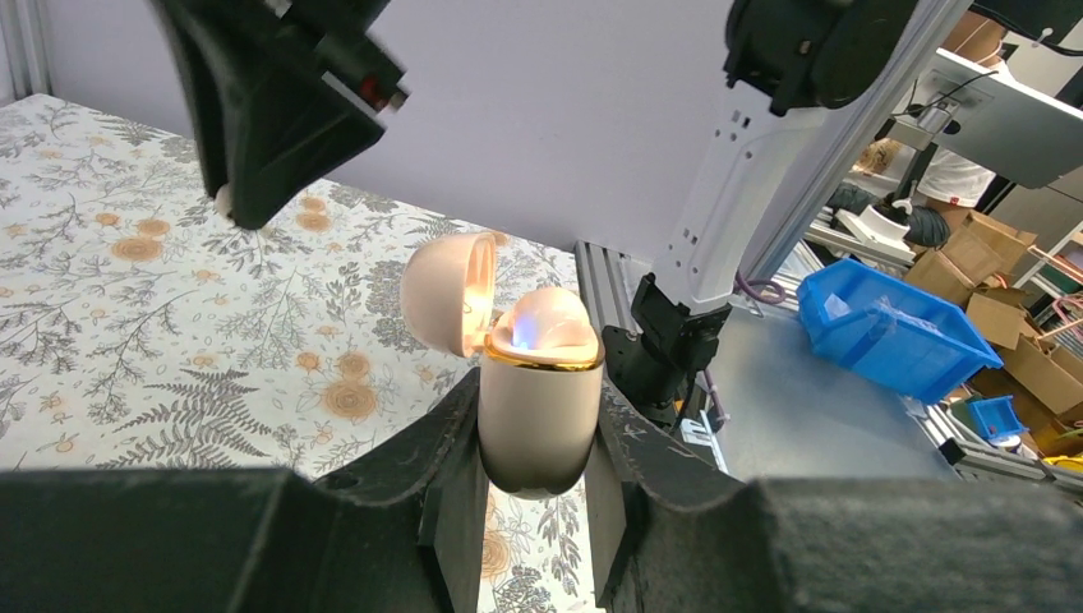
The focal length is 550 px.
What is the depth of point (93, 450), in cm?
36.5
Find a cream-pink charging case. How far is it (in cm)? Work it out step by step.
Position in the image: (543, 354)
Edge pixels: (450, 235), (580, 472)
Span in the image = √((580 - 450)² + (472 - 235)²) = 270 px
Actual span ≈ 4.8 cm
Distance from the camera = focal length · actual span / span in the image = 550 · 4.8 / 270 = 9.8 cm
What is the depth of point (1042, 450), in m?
2.747
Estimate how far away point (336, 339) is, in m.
0.522
